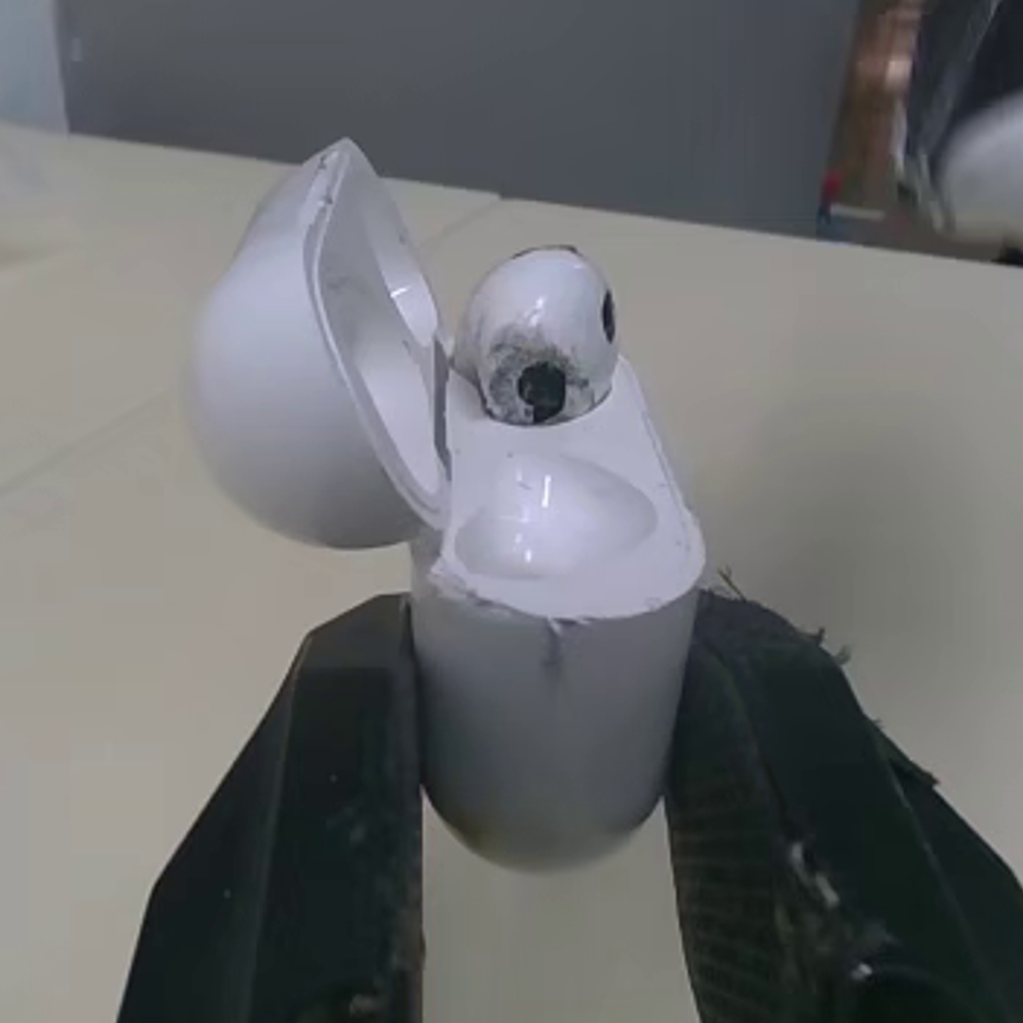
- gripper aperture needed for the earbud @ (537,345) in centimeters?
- Roughly 1.1 centimeters.
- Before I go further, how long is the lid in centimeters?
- It comes to about 2.9 centimeters.
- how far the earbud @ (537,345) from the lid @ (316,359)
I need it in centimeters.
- 1.8 centimeters
